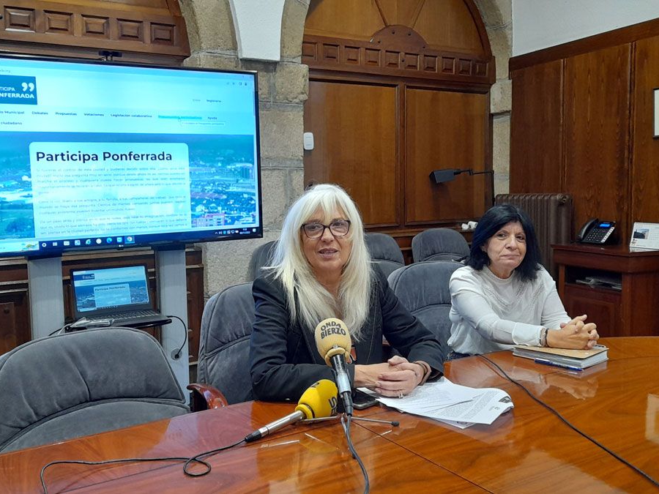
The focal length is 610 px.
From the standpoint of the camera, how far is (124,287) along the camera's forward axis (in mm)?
2601

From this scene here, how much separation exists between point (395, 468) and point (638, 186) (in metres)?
3.88

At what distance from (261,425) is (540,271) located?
1429 millimetres

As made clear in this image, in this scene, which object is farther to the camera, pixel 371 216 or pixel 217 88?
pixel 371 216

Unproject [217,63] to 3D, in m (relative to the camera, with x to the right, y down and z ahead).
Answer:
(-0.69, -1.14, 3.76)

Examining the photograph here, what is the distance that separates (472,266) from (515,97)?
10.8 feet

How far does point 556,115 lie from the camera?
4.87 meters

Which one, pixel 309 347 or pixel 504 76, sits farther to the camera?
pixel 504 76

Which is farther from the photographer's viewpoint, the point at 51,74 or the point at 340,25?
the point at 340,25

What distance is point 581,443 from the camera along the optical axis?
1.26 metres

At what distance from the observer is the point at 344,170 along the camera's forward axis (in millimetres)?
4605

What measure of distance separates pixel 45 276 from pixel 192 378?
164 cm

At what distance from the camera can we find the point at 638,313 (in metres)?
4.00

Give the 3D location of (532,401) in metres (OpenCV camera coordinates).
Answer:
(0.50, 0.38, 1.52)

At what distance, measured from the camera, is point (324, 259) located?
183cm

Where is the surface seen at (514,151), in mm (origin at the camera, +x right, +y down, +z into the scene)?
(1591, -820, 5274)

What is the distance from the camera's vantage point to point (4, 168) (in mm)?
2270

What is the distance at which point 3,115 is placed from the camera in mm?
2266

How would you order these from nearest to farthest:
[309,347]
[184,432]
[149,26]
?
[184,432]
[309,347]
[149,26]

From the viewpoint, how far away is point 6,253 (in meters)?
2.31

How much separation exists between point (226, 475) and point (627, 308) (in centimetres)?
355

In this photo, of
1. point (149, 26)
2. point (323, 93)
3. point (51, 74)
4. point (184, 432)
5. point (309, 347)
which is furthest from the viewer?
point (323, 93)

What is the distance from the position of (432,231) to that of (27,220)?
2.68 metres
